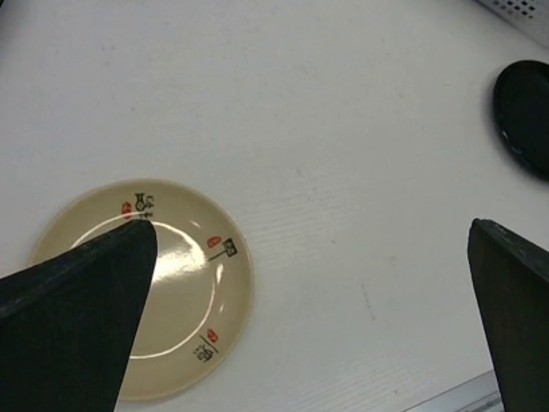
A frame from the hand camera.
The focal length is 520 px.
The point at x=524, y=356 is how far from the camera, in millimetres? A rough figure will do. It's roughly 105 millimetres from the lens.
How far apart, point to point, are the point at x=251, y=113 and the point at x=227, y=185, in millimetres? A rough figure will do. Looks like 70 millimetres.
Estimate depth: the point at x=19, y=383. [millimetres] A rough figure will do. Estimated at 93 millimetres.
Depth of the point at x=227, y=185 from the viewer, in millimetres? A rough figure will do. The camera is 426 millimetres from the point at x=227, y=185.
What's the depth of the point at x=251, y=113 in this frame, in millimetres? A rough figure will do. The point at x=251, y=113 sits about 451 millimetres away.
